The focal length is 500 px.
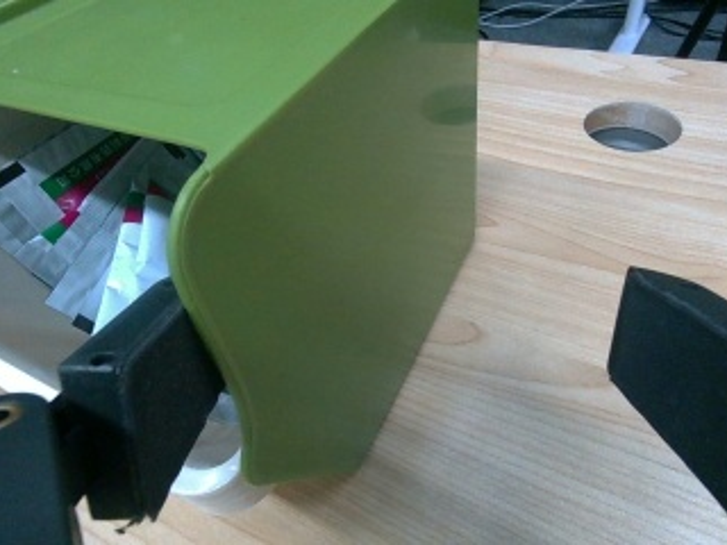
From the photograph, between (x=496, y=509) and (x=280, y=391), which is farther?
(x=496, y=509)

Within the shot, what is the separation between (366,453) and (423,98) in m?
0.12

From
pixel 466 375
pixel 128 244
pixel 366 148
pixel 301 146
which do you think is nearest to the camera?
pixel 301 146

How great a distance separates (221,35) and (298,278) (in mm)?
60

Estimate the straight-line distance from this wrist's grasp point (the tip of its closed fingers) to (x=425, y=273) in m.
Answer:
0.07

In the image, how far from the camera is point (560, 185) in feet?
0.82

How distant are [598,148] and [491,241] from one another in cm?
9.1

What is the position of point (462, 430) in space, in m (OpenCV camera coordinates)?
(0.035, 0.055, 0.172)

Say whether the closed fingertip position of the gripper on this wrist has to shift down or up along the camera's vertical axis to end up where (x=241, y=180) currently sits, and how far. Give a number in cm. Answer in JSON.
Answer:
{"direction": "up", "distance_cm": 2.1}

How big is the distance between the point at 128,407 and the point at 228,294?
0.95 inches

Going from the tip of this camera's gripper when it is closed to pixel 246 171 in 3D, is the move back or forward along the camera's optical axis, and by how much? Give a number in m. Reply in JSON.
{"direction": "back", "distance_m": 0.033}

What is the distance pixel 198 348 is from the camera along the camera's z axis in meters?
0.08

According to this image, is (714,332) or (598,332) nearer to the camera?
(714,332)

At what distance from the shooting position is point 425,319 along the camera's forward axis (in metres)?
0.19

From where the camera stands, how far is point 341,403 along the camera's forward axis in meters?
0.14

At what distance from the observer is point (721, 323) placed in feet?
0.23

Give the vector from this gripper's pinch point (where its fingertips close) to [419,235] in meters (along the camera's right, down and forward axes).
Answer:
(0.008, -0.018, 0.047)

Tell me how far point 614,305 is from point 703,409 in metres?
0.13

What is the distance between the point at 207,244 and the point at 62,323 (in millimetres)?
132

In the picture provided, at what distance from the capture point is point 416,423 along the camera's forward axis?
6.95 inches

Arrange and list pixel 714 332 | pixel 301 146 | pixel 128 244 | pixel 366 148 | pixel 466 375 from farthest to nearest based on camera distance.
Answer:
pixel 466 375 > pixel 128 244 > pixel 366 148 > pixel 301 146 > pixel 714 332

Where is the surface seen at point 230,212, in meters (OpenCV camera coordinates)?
(-0.021, -0.009, 0.078)

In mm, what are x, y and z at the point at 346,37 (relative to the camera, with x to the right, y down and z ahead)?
(-3, -47, 99)

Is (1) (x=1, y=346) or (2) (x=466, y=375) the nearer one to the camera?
(1) (x=1, y=346)

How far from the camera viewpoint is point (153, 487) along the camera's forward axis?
68 millimetres

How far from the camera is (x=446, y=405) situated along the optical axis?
179 millimetres

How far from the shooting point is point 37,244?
0.546 ft
